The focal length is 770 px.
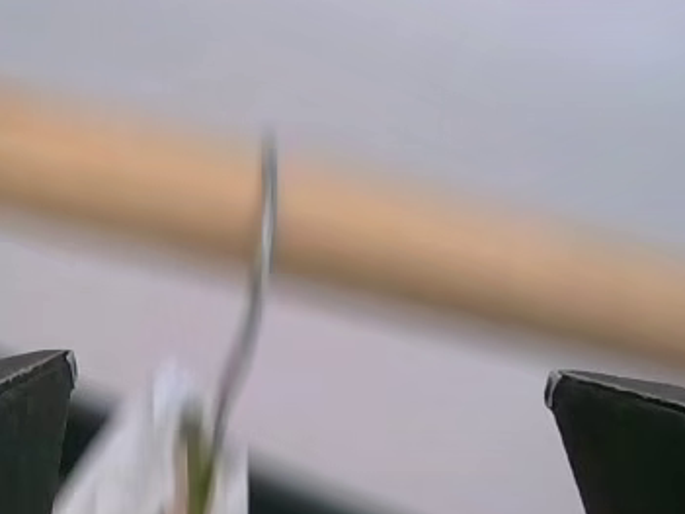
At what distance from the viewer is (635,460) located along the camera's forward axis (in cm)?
8.9

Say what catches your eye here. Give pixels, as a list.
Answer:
- wire hanger (258,258)

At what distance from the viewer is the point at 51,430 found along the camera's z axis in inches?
3.65

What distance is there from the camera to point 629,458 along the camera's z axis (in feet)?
0.295

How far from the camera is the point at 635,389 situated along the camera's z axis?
93 mm

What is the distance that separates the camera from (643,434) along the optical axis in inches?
3.46

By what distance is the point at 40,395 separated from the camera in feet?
0.290

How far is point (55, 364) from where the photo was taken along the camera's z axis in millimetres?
97
